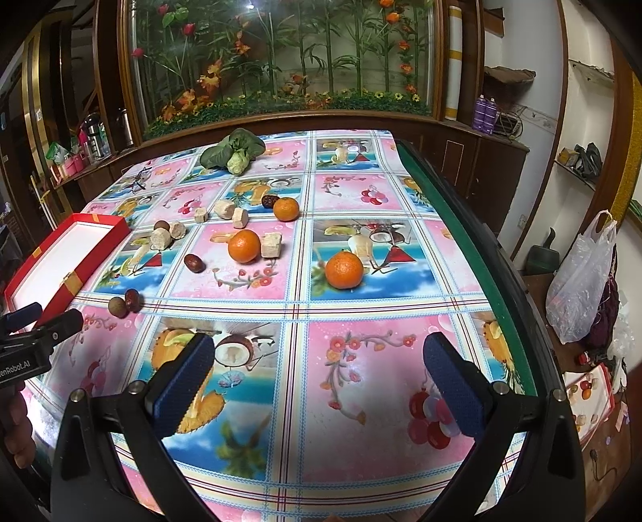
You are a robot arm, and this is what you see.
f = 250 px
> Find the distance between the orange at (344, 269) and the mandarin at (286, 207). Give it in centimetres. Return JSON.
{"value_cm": 12.3}
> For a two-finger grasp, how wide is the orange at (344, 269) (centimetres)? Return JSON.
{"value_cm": 3.2}
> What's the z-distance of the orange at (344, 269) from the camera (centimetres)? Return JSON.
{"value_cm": 20.2}
